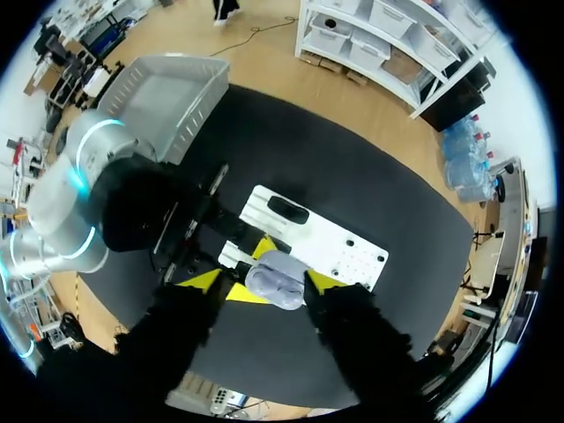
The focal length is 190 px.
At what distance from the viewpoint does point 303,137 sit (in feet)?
1.131

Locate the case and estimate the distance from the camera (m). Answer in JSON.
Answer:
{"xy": [278, 279], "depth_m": 0.133}

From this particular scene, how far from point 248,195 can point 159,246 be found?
8.03 inches

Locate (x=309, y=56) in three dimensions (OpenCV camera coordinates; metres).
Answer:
(0.329, -1.248, 1.169)

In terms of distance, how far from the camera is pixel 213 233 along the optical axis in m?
0.322

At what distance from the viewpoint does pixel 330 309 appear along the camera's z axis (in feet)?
0.249

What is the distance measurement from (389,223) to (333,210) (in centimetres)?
13.2

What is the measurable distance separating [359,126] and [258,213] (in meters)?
1.196

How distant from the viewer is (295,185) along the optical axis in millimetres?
334

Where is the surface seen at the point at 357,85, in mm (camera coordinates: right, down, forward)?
(713, -983, 1177)

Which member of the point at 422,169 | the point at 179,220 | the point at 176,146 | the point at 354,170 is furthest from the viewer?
the point at 422,169

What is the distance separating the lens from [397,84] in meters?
1.013

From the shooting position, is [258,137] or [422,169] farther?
[422,169]

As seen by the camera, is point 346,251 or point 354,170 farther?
point 354,170

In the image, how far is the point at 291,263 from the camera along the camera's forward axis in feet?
0.415

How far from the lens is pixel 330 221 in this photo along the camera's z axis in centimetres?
32.0

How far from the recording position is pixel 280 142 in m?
0.343

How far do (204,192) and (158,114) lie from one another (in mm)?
367
